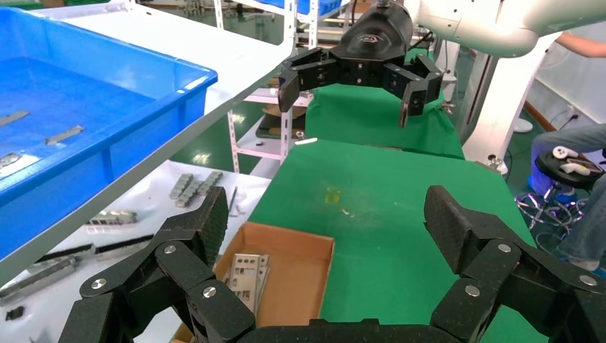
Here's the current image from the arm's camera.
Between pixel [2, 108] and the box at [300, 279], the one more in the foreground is pixel [2, 108].
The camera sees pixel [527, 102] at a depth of 322.9 centimetres.
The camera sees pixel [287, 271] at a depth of 56.3 centimetres.
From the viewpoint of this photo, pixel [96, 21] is 70.6 centimetres away.
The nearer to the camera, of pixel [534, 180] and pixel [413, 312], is pixel [413, 312].
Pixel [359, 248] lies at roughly 61.5 centimetres from the camera.
